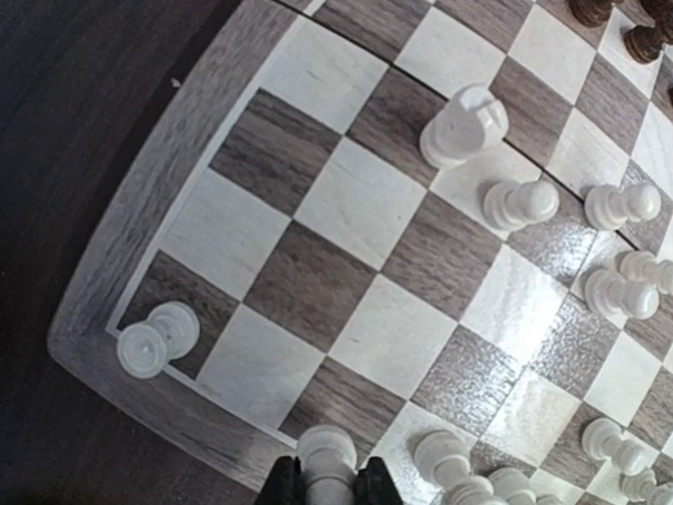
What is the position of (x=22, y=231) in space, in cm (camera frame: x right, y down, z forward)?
(-12.9, -0.8, 14.7)

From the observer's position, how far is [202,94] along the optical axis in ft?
0.415

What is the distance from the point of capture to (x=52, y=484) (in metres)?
0.149

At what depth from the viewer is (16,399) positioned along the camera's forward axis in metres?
0.148

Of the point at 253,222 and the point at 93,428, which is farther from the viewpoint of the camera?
the point at 93,428

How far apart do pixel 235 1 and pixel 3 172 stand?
0.399 ft

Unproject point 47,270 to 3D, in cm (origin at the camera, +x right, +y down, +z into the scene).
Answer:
(-11.6, 0.7, 14.8)

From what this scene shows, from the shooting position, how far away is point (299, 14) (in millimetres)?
128

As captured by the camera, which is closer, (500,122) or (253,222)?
(500,122)

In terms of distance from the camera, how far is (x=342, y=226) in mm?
130

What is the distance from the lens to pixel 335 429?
0.115 m

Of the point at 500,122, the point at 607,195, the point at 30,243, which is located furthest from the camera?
the point at 30,243

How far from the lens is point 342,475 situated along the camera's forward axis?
8.7 centimetres

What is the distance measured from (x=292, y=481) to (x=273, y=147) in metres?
0.092

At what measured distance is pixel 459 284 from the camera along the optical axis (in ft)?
0.436

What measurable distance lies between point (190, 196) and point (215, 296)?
3.1 cm

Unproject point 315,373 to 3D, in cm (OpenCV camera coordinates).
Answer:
(-0.6, 3.7, 13.1)

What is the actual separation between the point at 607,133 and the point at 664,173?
1.29 inches

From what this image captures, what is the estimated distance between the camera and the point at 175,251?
0.127 m

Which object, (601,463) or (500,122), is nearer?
(500,122)

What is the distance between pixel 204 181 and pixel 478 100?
3.21 inches

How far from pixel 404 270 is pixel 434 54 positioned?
7.1cm

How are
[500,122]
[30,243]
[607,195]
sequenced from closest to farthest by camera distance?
[500,122] < [607,195] < [30,243]
